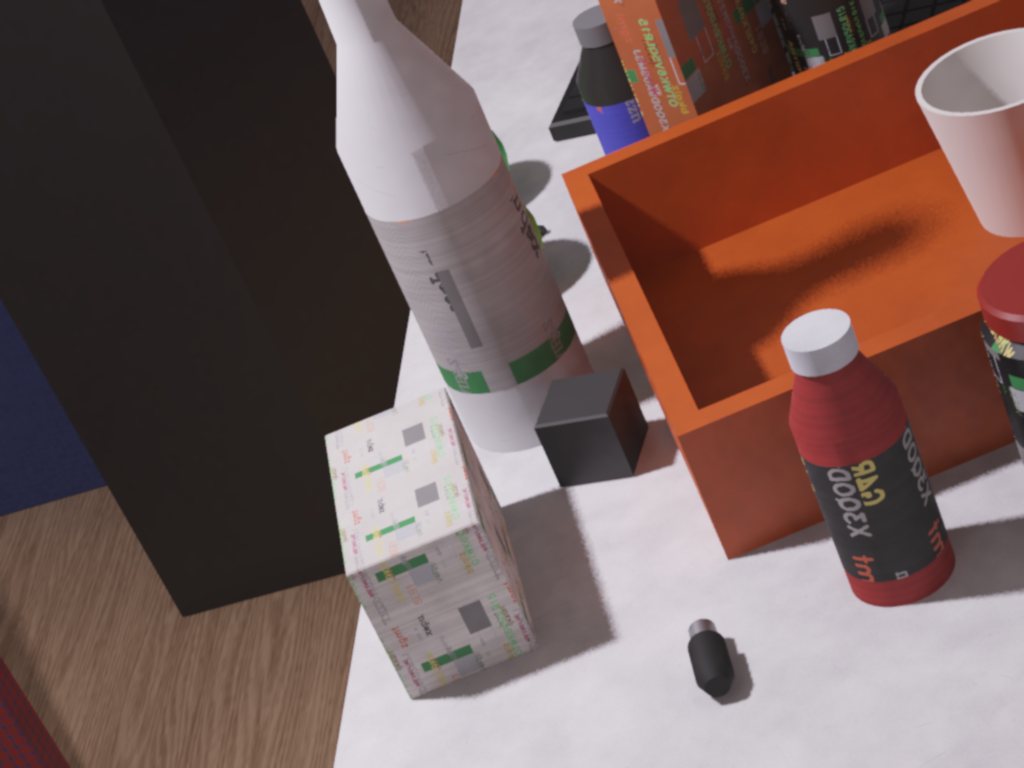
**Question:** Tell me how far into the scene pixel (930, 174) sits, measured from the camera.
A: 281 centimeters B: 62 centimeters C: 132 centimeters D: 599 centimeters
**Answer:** C

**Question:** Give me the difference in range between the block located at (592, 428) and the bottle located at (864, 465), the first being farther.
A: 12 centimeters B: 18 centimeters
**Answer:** B

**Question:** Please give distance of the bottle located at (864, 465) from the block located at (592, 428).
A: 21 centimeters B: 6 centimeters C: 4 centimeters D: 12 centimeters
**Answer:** A

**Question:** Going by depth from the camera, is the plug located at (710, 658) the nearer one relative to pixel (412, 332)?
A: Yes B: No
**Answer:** A

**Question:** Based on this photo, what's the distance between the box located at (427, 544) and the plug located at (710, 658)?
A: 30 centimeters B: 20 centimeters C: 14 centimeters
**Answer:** C

